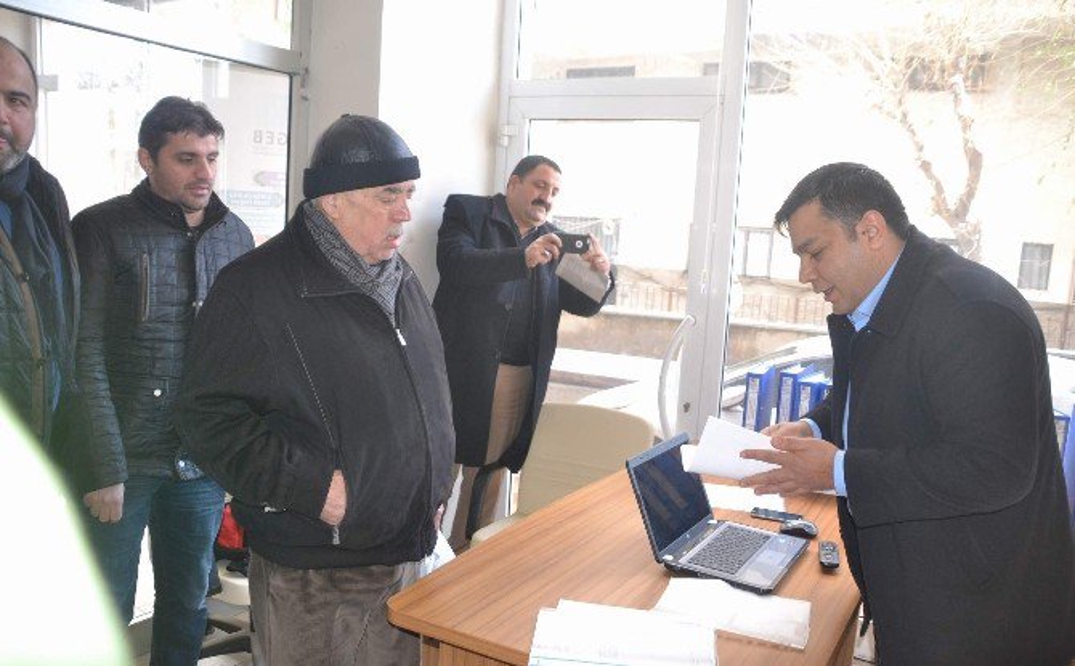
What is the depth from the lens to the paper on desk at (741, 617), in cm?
176.8
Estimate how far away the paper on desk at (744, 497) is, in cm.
258.0
